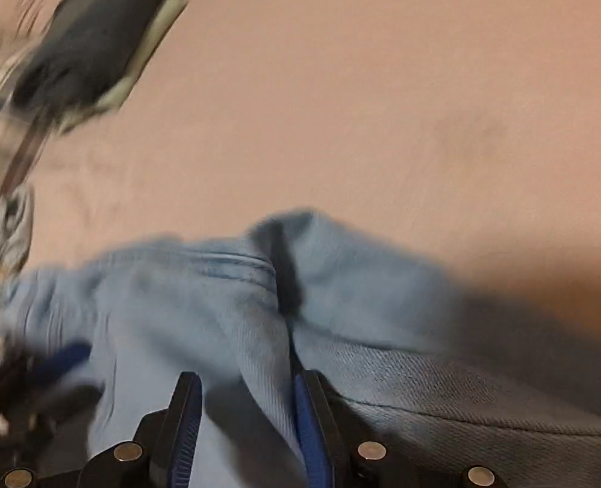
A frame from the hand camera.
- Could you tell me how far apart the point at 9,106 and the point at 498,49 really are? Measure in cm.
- approx 61.8 centimetres
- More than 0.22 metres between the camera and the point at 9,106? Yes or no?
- yes
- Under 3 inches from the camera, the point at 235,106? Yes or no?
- no
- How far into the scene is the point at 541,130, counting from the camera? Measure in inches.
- Roughly 3.6 inches.
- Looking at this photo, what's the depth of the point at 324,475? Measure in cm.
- That's 6.6 centimetres.
